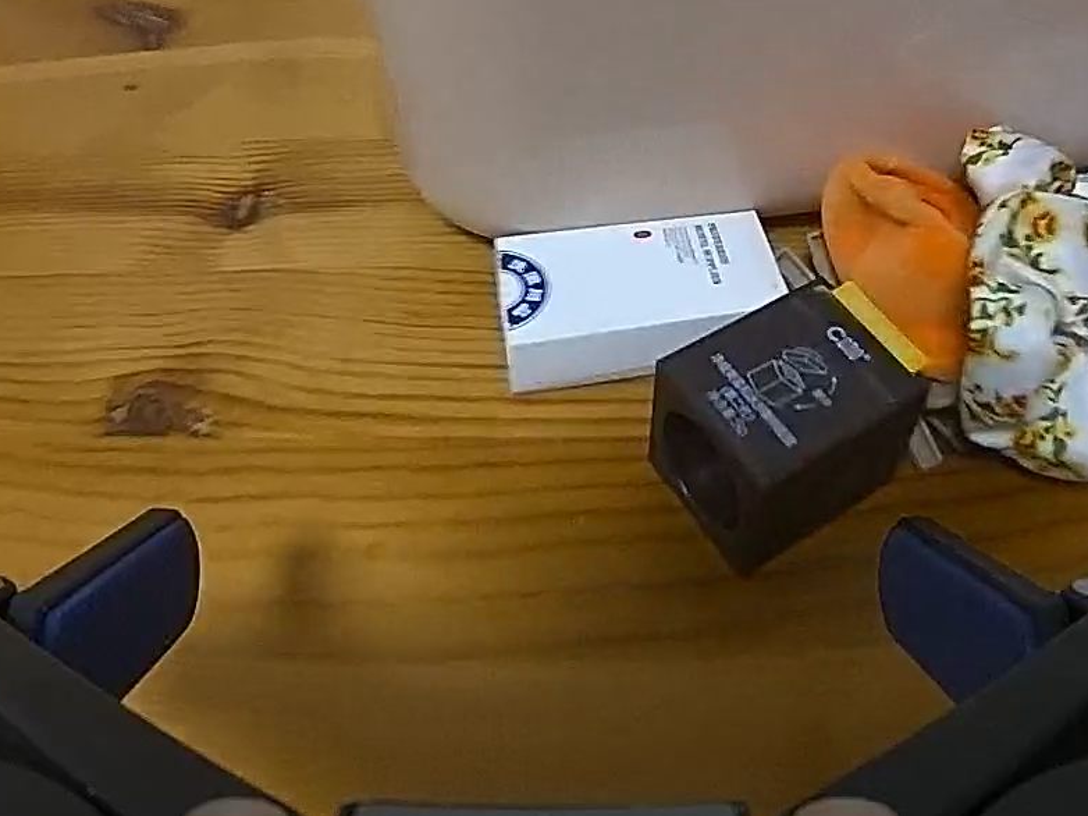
For my lab report, what is the width of the black box at (785, 418) in centimeters? Just the number.
4.6
If I drew a straight line from the black box at (785, 418) to the white box at (598, 304), how long would it be in centimeters? Just the number.
5.2
which of the black box at (785, 418) and the white box at (598, 304) does the camera see from farther away
white box
